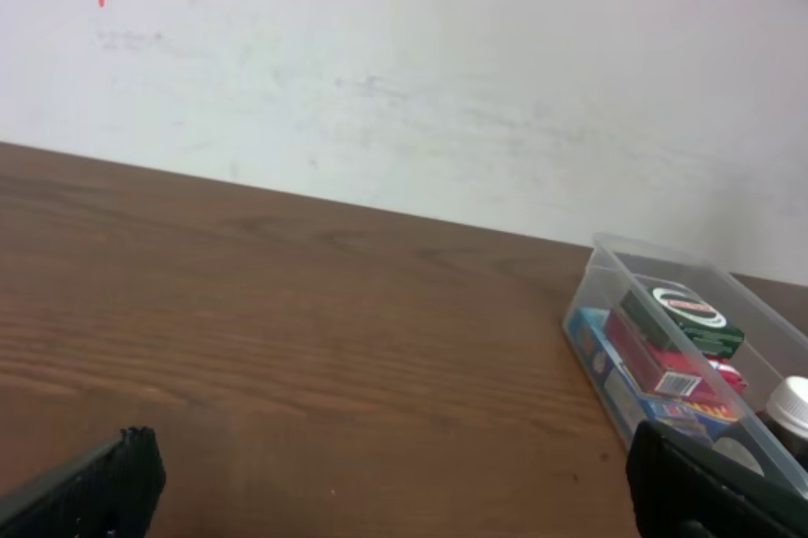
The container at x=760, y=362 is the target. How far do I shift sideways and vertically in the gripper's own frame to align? You'd move 0.305 m right and 0.165 m down.
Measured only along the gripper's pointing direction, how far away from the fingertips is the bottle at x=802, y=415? Still 0.136 m.
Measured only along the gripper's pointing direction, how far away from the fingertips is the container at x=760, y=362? Still 0.252 m.
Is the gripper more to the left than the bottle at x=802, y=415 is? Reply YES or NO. YES
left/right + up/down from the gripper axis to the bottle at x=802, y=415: You'd move 0.230 m right and 0.114 m down.
